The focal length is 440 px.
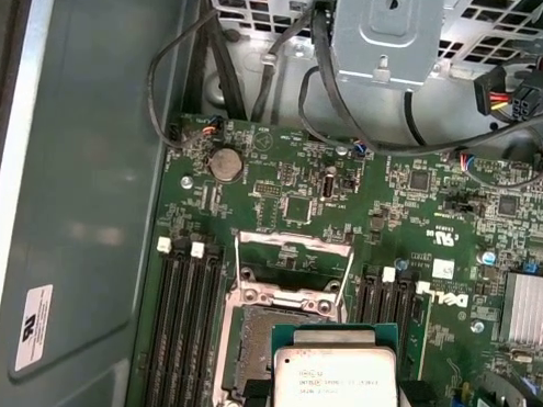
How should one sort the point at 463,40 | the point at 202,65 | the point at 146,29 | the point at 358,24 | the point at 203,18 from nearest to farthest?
the point at 358,24
the point at 146,29
the point at 463,40
the point at 203,18
the point at 202,65

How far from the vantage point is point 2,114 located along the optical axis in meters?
0.13

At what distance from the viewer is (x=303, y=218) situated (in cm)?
27.5

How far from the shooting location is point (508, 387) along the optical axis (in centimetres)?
21.1

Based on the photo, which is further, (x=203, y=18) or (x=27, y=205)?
(x=203, y=18)

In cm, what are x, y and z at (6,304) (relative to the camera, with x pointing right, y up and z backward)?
(-9.0, -3.4, -15.2)

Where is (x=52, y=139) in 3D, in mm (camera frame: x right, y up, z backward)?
(-80, 23, -163)

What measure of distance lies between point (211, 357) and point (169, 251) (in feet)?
0.23

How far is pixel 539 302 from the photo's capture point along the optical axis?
25.1 cm

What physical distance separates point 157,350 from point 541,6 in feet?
0.94

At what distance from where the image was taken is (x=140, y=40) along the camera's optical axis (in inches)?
8.95

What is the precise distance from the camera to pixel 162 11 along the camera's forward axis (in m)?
0.25

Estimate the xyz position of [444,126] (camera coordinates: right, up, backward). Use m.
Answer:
(0.115, 0.051, -0.281)

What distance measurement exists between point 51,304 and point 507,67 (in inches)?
11.05

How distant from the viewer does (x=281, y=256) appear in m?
0.27

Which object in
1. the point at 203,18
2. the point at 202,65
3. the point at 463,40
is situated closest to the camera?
the point at 463,40

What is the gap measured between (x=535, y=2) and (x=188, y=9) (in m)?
0.20

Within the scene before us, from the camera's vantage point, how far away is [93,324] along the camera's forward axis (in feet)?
0.73

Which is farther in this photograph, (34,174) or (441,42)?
(441,42)

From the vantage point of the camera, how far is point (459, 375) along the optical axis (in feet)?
0.86

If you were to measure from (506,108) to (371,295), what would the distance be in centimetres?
14.3

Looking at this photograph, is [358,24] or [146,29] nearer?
[358,24]

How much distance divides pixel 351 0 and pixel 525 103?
3.58 inches
